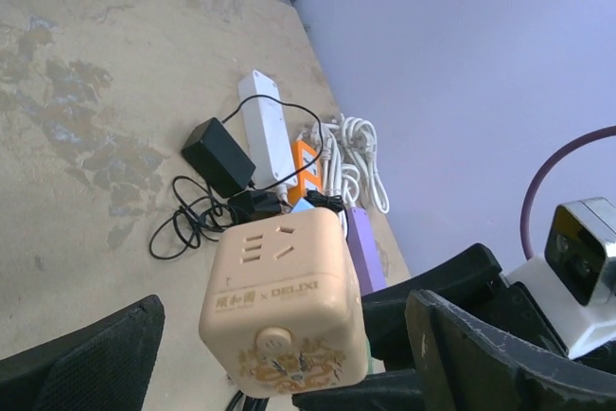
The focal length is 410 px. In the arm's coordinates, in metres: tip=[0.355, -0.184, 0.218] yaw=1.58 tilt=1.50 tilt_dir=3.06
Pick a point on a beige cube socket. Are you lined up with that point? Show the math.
Beige cube socket: pixel (282, 327)
Going straight down, the gripper lands at: (48, 388)
Gap right in the picture ~ -0.009 m (as if seen from straight overhead; perspective puts the point's pixel right of the landing spot)
Gap up in the picture ~ -0.015 m (as if seen from straight overhead; perspective puts the point's pixel above the landing spot)
Picture right, in the arm's axes = (cos(yaw), sin(yaw)) = (cos(1.58), sin(1.58)) = (-0.009, 1.000)
Picture up, in the arm's axes = (-sin(yaw), cos(yaw)) = (-1.000, -0.009)
Move = gap right * picture right + gap up * picture up = -0.009 * (-0.009, 1.000) + (-0.015) * (-1.000, -0.009) = (0.015, -0.009) m
Target = tip + move = (0.355, -0.184) + (0.015, -0.009) = (0.370, -0.193) m
Length of the move = sqrt(0.015**2 + (-0.009)**2) = 0.017 m
Lined up (within 0.02 m)? 0.017 < 0.02, so yes
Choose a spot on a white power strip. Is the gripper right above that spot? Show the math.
White power strip: pixel (263, 113)
Going straight down, the gripper lands at: (48, 388)
Gap right in the picture ~ 0.119 m
Gap up in the picture ~ 0.351 m
Picture right, in the arm's axes = (cos(yaw), sin(yaw)) = (cos(1.58), sin(1.58)) = (-0.009, 1.000)
Picture up, in the arm's axes = (-sin(yaw), cos(yaw)) = (-1.000, -0.009)
Move = gap right * picture right + gap up * picture up = 0.119 * (-0.009, 1.000) + 0.351 * (-1.000, -0.009) = (-0.352, 0.116) m
Target = tip + move = (0.355, -0.184) + (-0.352, 0.116) = (0.003, -0.068) m
Length of the move = sqrt((-0.352)**2 + 0.116**2) = 0.371 m
Lined up (within 0.02 m)? 0.371 >= 0.02, so no
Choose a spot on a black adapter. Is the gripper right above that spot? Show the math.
Black adapter: pixel (216, 156)
Going straight down, the gripper lands at: (48, 388)
Gap right in the picture ~ 0.064 m
Gap up in the picture ~ 0.231 m
Picture right, in the arm's axes = (cos(yaw), sin(yaw)) = (cos(1.58), sin(1.58)) = (-0.009, 1.000)
Picture up, in the arm's axes = (-sin(yaw), cos(yaw)) = (-1.000, -0.009)
Move = gap right * picture right + gap up * picture up = 0.064 * (-0.009, 1.000) + 0.231 * (-1.000, -0.009) = (-0.232, 0.062) m
Target = tip + move = (0.355, -0.184) + (-0.232, 0.062) = (0.123, -0.122) m
Length of the move = sqrt((-0.232)**2 + 0.062**2) = 0.240 m
Lined up (within 0.02 m)? 0.240 >= 0.02, so no
